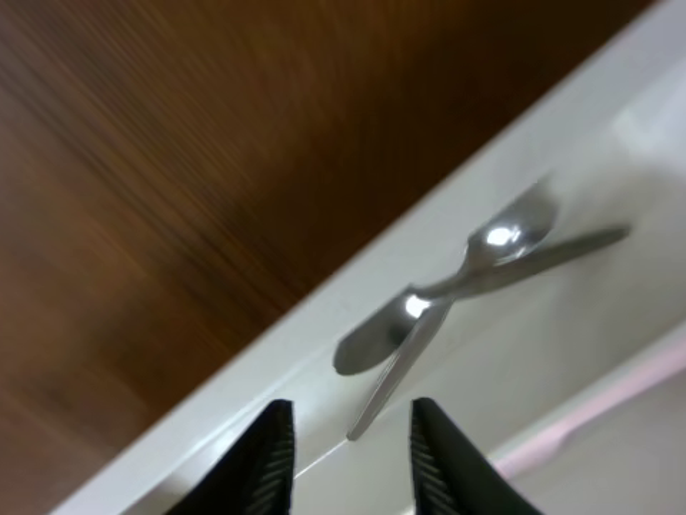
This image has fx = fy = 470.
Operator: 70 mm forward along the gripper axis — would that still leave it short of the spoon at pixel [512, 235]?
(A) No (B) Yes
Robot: (B)
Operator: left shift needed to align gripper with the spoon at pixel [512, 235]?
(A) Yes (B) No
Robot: (B)
